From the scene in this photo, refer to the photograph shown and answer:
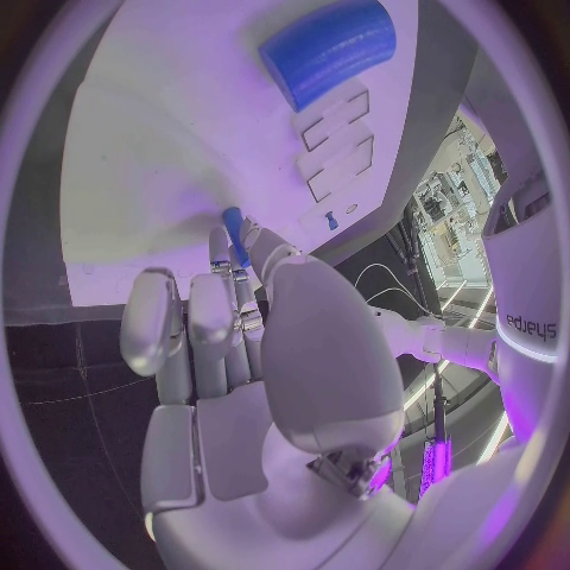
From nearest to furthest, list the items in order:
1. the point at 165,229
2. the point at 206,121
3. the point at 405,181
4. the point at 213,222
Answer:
the point at 206,121 < the point at 165,229 < the point at 213,222 < the point at 405,181

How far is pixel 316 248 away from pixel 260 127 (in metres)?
0.286

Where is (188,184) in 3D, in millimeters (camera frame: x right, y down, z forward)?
(-67, -58, 97)

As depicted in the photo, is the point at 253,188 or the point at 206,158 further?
the point at 253,188

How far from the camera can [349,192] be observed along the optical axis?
0.197 m

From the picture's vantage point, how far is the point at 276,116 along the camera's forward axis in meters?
0.083

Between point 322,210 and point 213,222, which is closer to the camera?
point 213,222

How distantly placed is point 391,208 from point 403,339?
0.940ft

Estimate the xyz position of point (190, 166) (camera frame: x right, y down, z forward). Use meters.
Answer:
(-0.059, -0.063, 0.086)

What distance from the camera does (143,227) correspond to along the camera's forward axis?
101 mm

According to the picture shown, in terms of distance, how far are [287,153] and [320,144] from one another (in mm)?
27

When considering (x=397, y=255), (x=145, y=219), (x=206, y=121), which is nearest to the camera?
(x=206, y=121)

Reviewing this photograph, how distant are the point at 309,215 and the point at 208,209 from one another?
0.135 metres

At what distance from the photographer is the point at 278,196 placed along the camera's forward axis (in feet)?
0.508

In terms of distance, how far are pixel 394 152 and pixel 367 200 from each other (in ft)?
0.302

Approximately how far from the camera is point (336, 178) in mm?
134

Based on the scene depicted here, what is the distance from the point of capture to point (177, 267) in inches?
6.81

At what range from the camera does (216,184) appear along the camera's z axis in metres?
0.110

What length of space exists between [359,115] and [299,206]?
0.356ft

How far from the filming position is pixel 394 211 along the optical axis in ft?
1.272

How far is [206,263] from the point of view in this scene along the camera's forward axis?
7.88 inches

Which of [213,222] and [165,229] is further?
[213,222]

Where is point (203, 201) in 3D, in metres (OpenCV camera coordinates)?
(-0.063, -0.055, 0.117)
